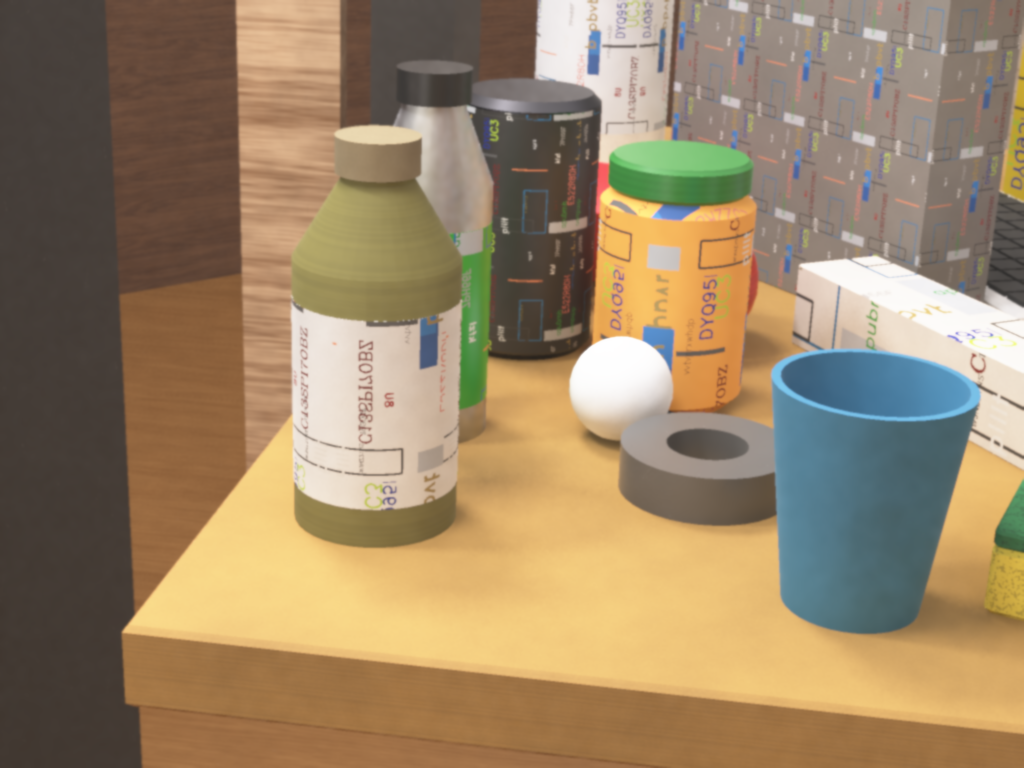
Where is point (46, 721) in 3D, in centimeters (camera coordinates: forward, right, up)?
(136.8, -37.9, -27.5)

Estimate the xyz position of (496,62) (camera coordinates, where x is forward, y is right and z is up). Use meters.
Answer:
(4.332, -0.040, 0.830)

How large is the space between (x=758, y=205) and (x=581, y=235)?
17.4 centimetres

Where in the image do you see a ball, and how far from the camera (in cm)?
(619,386), 67.4 cm

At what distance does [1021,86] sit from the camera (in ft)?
3.535

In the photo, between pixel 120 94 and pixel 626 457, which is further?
pixel 120 94

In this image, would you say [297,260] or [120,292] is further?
[120,292]

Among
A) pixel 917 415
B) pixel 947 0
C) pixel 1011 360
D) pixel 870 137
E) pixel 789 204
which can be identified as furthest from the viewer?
pixel 789 204

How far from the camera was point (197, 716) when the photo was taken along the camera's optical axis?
218.6cm

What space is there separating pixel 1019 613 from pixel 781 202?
0.380 metres

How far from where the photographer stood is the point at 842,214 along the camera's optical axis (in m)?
0.860

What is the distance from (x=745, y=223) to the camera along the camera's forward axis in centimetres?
70.3

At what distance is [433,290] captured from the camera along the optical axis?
57.2cm

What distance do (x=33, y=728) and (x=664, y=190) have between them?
2.845ft

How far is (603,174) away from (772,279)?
0.120 m

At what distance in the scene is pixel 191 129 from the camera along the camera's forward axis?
3.839m

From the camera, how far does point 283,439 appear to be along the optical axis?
2.257 feet

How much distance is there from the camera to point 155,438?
3058 millimetres
